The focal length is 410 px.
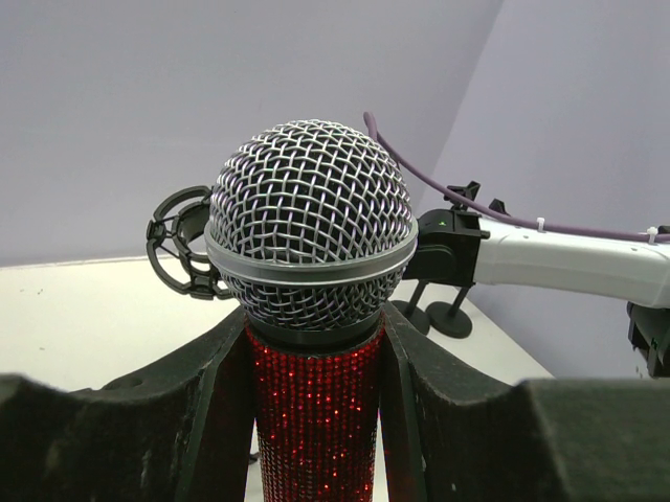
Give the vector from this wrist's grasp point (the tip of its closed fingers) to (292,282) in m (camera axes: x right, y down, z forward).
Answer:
(-0.003, -0.013, -0.064)

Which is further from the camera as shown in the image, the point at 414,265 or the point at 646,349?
the point at 646,349

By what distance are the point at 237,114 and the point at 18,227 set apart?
1.367ft

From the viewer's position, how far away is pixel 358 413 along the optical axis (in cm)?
11.2

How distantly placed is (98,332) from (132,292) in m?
0.108

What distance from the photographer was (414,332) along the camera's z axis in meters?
0.107

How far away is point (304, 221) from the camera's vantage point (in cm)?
8.3

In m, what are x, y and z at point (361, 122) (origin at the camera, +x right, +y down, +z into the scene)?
(0.054, -0.300, 0.922)

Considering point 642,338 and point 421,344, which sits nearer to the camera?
point 421,344

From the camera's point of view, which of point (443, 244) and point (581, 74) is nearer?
point (443, 244)

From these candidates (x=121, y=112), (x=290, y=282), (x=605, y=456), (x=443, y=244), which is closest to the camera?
(x=605, y=456)

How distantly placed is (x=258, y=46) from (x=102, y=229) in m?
0.436

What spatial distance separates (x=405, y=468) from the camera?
81 mm

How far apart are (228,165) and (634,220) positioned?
2.911 feet

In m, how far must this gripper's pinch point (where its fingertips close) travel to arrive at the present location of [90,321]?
0.633

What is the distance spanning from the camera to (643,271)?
36.9 cm

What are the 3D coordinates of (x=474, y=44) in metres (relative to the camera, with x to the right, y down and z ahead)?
(0.324, -0.501, 0.962)

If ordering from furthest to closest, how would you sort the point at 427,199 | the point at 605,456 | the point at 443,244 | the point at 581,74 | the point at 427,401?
the point at 427,199, the point at 581,74, the point at 443,244, the point at 427,401, the point at 605,456

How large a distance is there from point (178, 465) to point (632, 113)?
3.075ft

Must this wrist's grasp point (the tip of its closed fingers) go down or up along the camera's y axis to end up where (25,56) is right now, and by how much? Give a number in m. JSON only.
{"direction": "up", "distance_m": 0.294}

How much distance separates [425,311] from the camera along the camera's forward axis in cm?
93.1

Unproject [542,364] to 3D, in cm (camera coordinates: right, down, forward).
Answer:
(46.8, 24.8, 92.8)

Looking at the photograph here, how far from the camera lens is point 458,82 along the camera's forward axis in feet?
3.291

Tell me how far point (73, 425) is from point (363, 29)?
886mm

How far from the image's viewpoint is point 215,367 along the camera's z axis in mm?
86

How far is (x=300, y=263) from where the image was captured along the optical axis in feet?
0.276

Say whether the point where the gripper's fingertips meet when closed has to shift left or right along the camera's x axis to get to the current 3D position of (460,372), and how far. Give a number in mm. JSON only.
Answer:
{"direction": "right", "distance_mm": 30}
